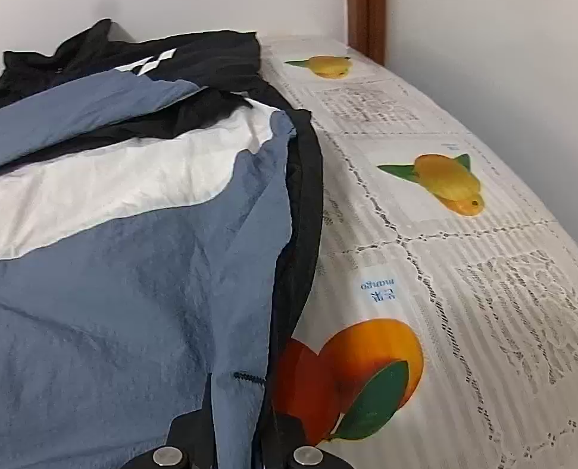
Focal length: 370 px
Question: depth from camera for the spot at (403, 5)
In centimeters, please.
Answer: 47.4 cm.

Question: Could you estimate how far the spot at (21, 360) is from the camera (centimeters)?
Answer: 12.4 cm.

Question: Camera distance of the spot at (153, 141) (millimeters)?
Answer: 272 mm.

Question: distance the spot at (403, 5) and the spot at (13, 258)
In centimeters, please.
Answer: 59.1 cm.

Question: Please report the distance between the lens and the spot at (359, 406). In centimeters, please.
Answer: 13.0 cm.

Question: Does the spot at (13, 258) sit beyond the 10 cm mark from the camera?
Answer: Yes.

